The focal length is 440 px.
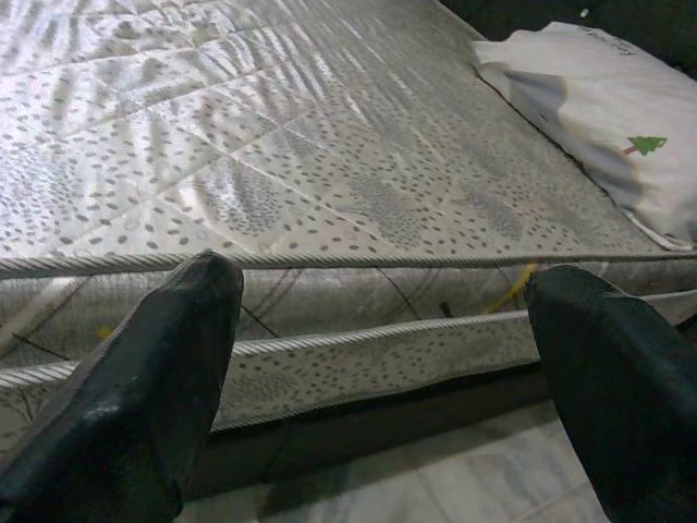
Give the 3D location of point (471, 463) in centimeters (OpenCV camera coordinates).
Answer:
(20.9, 35.9, 76.7)

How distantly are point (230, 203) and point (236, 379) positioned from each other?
0.15m

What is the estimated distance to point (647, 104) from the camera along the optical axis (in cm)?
72.3

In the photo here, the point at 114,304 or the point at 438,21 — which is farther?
the point at 438,21

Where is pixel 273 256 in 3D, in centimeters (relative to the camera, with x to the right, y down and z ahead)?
(-6.1, -0.1, 35.0)

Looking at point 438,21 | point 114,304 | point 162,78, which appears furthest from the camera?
point 438,21

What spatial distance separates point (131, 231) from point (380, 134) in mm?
355

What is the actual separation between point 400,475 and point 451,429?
0.432ft

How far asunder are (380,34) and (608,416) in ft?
3.35

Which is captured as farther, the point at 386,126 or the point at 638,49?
the point at 638,49

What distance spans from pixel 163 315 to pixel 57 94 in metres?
0.44

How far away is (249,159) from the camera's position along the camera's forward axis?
433 millimetres

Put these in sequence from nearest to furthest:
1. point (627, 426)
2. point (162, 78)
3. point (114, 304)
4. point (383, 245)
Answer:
1. point (627, 426)
2. point (114, 304)
3. point (383, 245)
4. point (162, 78)

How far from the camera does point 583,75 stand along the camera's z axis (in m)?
0.80

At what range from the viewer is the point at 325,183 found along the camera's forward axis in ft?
1.47

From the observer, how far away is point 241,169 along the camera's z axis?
41.6 cm

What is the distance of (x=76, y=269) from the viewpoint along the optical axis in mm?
279

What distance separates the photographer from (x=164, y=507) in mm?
67

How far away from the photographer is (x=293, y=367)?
39.8cm

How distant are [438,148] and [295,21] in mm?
404

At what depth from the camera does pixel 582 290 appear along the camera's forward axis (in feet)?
0.27

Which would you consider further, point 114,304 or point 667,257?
point 667,257

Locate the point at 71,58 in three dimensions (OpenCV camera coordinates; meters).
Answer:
(-0.289, -0.205, 0.453)
